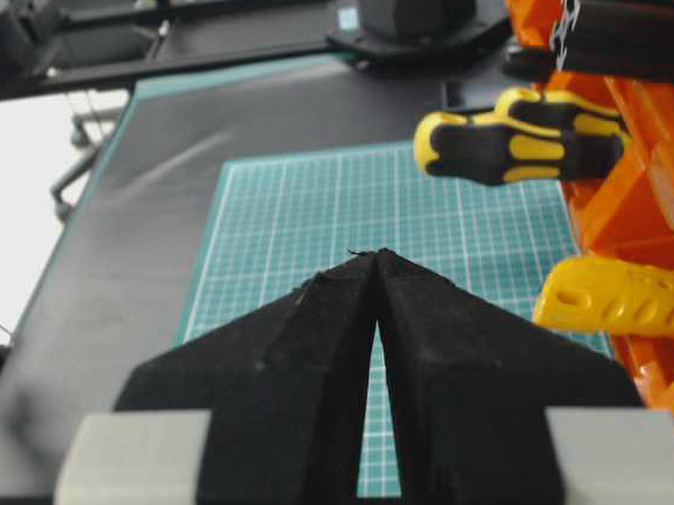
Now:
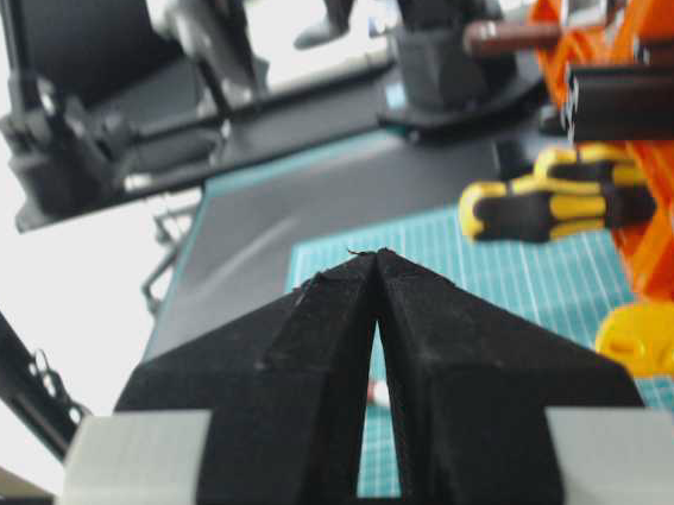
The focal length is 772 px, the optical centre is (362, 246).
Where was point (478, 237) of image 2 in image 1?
[430, 170]
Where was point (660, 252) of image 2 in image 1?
[613, 208]
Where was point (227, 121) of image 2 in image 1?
[166, 20]
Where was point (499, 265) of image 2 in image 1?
[435, 207]
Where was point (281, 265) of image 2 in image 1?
[209, 180]
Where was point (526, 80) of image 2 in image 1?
[483, 22]
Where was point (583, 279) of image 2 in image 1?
[517, 231]
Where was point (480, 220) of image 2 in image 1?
[436, 151]
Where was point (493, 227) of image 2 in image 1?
[447, 162]
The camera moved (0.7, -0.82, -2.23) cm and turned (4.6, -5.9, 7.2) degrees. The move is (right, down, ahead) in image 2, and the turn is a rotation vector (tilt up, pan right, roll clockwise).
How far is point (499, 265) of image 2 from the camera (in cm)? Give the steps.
In image 1: (435, 207)
Lens distortion: small
With the camera's turn undone = (435, 207) rotated by (-4.6, 5.9, -7.2) degrees = (514, 255)
Shift in x = 514 − 499 = 15 px
Pixels from centre = 514 − 362 = 152 px
Depth = (focal length × move right − pixels from centre × move ahead) ÷ shift = (772 × 0.7 − 152 × (-2.23)) ÷ 15 = (540.4 − (-338.96)) ÷ 15 = 879.36 ÷ 15 = 58.6 cm
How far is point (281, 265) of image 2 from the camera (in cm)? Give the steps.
In image 1: (209, 180)
Lens distortion: small
With the camera's turn undone = (209, 180) rotated by (-4.6, 5.9, -7.2) degrees = (287, 257)
Shift in y = 257 − 265 = -8 px, too small to triangulate
Depth by eye ≈ 68.8 cm
